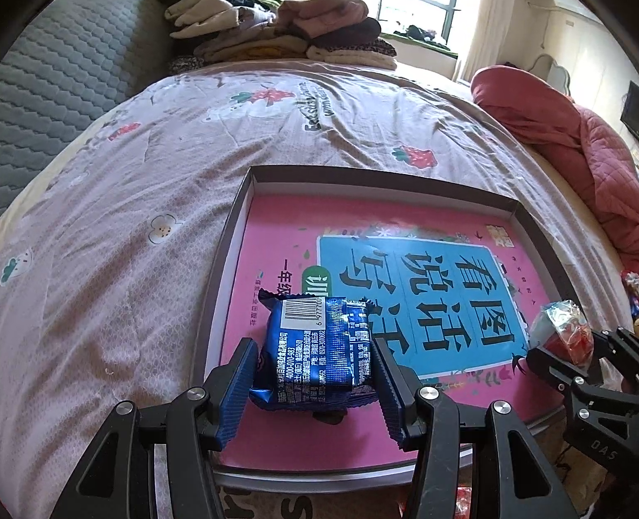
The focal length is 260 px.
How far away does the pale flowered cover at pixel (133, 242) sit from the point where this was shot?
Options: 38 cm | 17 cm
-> 17 cm
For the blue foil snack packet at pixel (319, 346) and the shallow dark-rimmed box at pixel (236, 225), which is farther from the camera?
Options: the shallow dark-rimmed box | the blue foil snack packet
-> the shallow dark-rimmed box
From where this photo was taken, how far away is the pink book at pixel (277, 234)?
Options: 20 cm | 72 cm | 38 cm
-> 20 cm
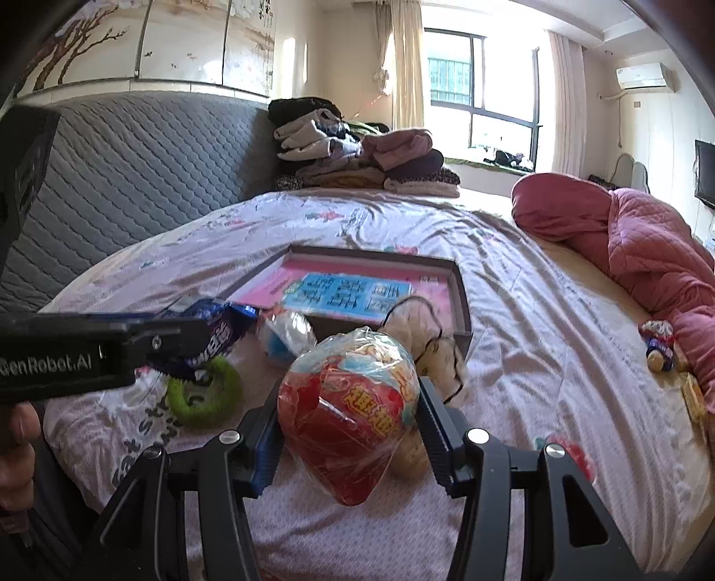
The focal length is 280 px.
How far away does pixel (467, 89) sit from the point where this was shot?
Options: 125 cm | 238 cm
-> 238 cm
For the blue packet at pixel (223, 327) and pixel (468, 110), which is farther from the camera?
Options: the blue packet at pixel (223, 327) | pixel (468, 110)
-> pixel (468, 110)
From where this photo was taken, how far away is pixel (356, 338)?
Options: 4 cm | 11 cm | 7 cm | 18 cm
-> 11 cm
